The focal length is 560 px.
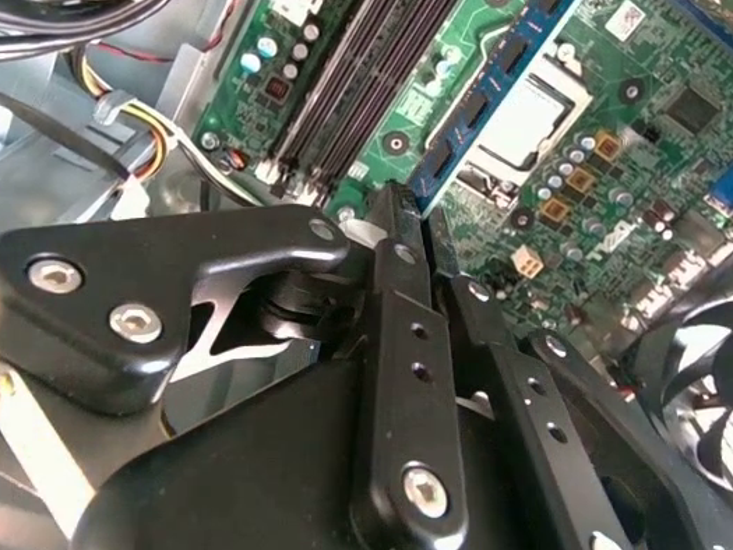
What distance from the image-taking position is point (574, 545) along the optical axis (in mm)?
67

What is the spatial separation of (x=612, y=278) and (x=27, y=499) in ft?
0.91

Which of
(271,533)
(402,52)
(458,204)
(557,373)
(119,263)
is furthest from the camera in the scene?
(458,204)

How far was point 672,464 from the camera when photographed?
0.324 ft

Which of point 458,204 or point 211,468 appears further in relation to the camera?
point 458,204

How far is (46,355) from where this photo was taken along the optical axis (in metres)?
0.07

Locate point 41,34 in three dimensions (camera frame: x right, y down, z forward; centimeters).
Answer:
(-10.0, -7.4, 16.6)

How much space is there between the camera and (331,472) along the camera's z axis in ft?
0.23

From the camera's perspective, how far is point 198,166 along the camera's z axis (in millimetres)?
248

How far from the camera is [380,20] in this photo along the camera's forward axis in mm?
216

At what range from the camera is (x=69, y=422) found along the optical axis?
2.74 inches

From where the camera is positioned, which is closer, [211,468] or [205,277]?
[211,468]

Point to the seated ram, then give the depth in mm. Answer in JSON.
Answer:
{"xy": [514, 62], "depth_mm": 152}

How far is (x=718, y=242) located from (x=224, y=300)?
26.5cm

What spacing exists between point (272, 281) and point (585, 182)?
19.3 cm

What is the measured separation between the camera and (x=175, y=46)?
24.1 centimetres

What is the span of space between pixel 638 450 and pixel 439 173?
0.09 metres

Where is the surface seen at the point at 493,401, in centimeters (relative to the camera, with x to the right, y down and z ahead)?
(2.2, 2.2, 9.5)
